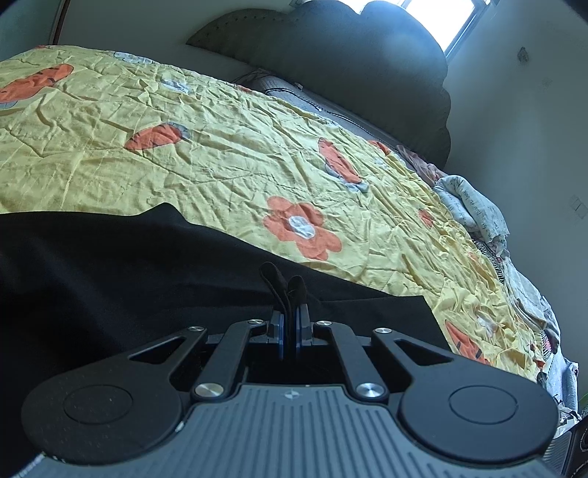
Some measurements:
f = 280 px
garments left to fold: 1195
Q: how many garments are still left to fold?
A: 1195 garments
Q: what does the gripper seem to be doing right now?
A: it seems to be handling a black piece of fabric on the bed, maybe to fold or move it.
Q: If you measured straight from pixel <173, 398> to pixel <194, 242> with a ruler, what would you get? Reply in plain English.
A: 13.5 centimetres or so.
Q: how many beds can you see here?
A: just one
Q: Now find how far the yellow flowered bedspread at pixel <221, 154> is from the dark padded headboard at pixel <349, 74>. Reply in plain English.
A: Best guess: 136.0 centimetres.
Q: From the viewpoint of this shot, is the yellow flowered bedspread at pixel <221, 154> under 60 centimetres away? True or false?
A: True
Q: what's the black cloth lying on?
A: the black cloth is lying on the yellow flowered bedspread.
